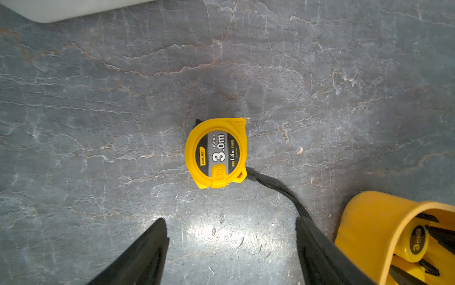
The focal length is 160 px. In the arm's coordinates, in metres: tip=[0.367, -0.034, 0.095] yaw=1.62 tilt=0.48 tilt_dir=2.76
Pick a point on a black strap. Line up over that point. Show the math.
Black strap: pixel (270, 182)
Going straight down, the gripper lands at: (214, 184)
Error right in the image ≈ 0.067 m
Error up in the image ≈ -0.001 m
Image right, in the arm's axes = (cos(yaw), sin(yaw)) = (cos(1.62), sin(1.62)) = (-0.049, 0.999)
Image up, in the arm's axes = (-sin(yaw), cos(yaw)) = (-0.999, -0.049)
Move = error right × image right + error up × image up = 0.067 × (-0.049, 0.999) + (-0.001) × (-0.999, -0.049) = (-0.002, 0.067) m
Goal = tip + move = (0.367, -0.034) + (-0.002, 0.067) = (0.365, 0.033) m
Distance to move = √((-0.002)² + 0.067²) = 0.067 m
Already lined up (within 0.02 m)? 0.067 ≥ 0.02, so no
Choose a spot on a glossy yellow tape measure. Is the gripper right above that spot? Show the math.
Glossy yellow tape measure: pixel (215, 146)
Going straight down, the gripper lands at: (214, 184)
Error right in the image ≈ -0.002 m
Error up in the image ≈ 0.042 m
Image right, in the arm's axes = (cos(yaw), sin(yaw)) = (cos(1.62), sin(1.62)) = (-0.049, 0.999)
Image up, in the arm's axes = (-sin(yaw), cos(yaw)) = (-0.999, -0.049)
Move = error right × image right + error up × image up = -0.002 × (-0.049, 0.999) + 0.042 × (-0.999, -0.049) = (-0.042, -0.004) m
Goal = tip + move = (0.367, -0.034) + (-0.042, -0.004) = (0.325, -0.038) m
Distance to move = √((-0.042)² + (-0.004)²) = 0.042 m
Lined up (within 0.02 m)? 0.042 ≥ 0.02, so no
